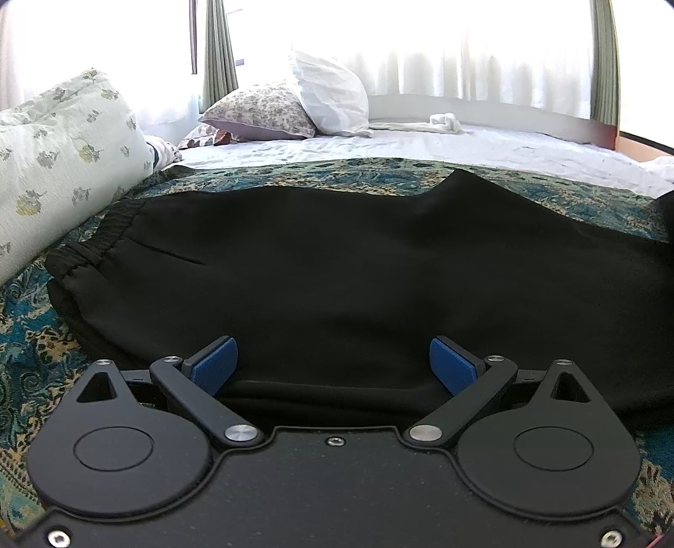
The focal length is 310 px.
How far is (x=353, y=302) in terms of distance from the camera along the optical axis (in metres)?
0.18

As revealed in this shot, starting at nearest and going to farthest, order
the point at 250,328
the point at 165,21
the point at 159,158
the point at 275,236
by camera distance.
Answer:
the point at 250,328
the point at 275,236
the point at 159,158
the point at 165,21

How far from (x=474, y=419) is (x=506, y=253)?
7.56 inches

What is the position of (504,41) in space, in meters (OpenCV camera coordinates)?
(0.897, -1.189, 1.167)

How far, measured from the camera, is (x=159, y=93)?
1.19 meters

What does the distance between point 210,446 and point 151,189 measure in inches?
24.27

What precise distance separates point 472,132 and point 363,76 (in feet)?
2.28

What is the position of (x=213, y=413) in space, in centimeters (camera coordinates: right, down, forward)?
(-2.9, 3.5, 6.5)

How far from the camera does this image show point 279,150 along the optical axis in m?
0.79

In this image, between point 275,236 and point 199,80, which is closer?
point 275,236

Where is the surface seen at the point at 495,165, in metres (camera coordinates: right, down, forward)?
(0.331, -0.209, 0.569)

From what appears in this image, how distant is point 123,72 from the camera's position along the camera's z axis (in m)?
1.02

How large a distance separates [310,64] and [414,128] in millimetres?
482

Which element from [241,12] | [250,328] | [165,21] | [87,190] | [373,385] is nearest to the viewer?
[373,385]

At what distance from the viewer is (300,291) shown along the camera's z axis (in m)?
0.19

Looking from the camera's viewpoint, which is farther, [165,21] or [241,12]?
[241,12]

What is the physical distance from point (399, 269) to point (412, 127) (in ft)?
3.65

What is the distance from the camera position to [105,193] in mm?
435

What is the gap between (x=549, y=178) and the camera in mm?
489

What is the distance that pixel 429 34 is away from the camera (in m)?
1.25

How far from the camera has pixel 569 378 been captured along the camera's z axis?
0.07m

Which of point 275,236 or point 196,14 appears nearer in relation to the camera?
point 275,236

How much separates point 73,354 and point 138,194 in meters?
0.46
